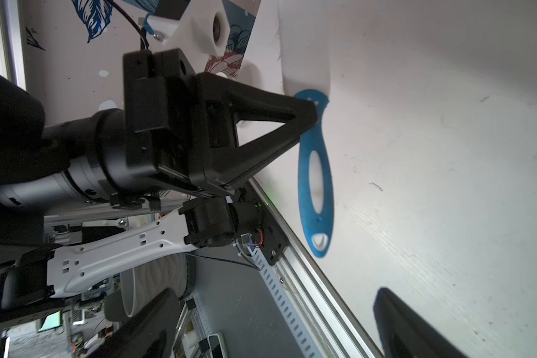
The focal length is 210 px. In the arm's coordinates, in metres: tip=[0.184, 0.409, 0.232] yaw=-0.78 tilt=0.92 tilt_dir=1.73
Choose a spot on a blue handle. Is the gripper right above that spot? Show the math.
Blue handle: at (317, 222)
Where the gripper would land: (416, 228)
Offset right in the image ≈ -0.011 m
Offset up in the image ≈ 0.026 m
Image right, in the arm's axes = (cos(yaw), sin(yaw)) = (cos(-0.78), sin(-0.78)) = (0.711, -0.703)
Image up, in the arm's axes = (-sin(yaw), cos(yaw)) = (0.703, 0.711)
Move = offset right * image right + offset up * image up = -0.011 * (0.711, -0.703) + 0.026 * (0.703, 0.711) = (0.010, 0.026) m
Goal = tip + move = (0.184, 0.409) + (0.010, 0.026) = (0.194, 0.435) m
Distance to move = sqrt(0.010^2 + 0.026^2) = 0.028 m
Lined up (within 0.02 m)? 0.028 >= 0.02, so no
